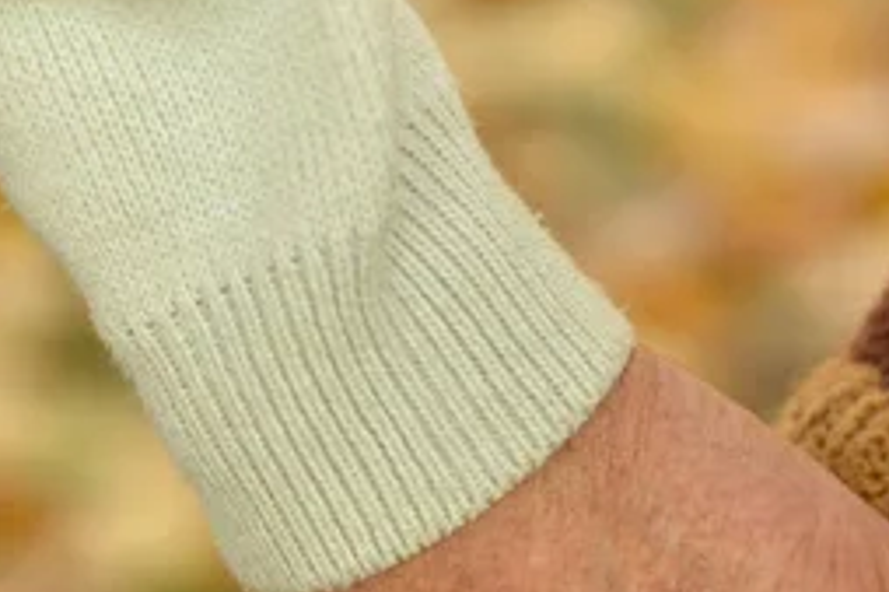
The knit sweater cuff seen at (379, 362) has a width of 3 inches.
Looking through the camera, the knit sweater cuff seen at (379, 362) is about 35 inches away.
